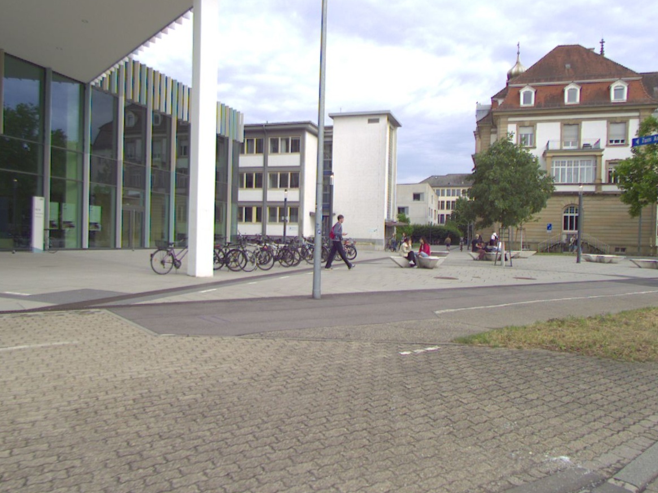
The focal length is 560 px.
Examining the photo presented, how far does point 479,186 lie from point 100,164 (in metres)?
18.4

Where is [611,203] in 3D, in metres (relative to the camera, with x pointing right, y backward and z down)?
(27.53, -56.33, -4.02)

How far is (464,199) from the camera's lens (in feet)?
86.5

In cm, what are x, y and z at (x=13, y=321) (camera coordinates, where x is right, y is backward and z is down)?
(-425, -735, 98)

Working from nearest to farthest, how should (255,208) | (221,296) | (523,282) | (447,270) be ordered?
1. (221,296)
2. (523,282)
3. (447,270)
4. (255,208)

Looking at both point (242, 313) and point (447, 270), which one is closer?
point (242, 313)

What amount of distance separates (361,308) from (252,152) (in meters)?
45.2

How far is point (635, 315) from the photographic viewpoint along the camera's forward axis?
34.7ft

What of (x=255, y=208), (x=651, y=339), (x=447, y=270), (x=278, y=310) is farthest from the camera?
(x=255, y=208)

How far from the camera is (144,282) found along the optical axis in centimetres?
1300

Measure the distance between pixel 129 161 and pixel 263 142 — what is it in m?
24.5

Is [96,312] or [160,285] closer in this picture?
[96,312]

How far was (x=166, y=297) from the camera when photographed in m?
10.5

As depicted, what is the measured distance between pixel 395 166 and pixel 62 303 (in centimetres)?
5209

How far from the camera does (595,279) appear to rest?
64.2ft

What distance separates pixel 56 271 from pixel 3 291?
15.4 ft

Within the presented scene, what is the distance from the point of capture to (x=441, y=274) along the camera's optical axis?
60.5 ft

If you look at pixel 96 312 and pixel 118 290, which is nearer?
pixel 96 312

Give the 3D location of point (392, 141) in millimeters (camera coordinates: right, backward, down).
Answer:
(6617, -59174, -10594)

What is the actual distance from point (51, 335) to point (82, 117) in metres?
22.8

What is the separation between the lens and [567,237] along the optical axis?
5778cm

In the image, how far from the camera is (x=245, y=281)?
1438 cm

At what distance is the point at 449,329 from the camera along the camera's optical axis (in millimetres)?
8493
